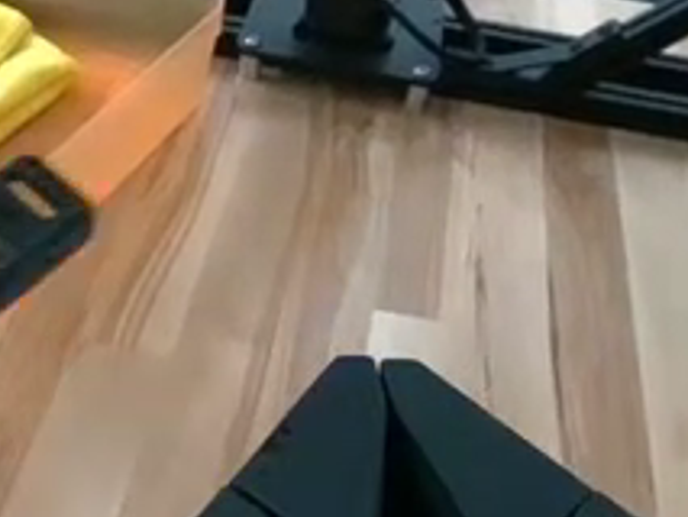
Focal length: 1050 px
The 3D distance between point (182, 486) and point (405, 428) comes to 359 millimeters.
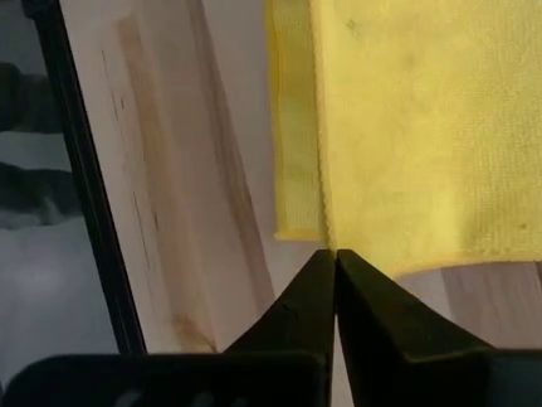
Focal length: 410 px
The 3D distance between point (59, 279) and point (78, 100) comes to 1187 millimeters.
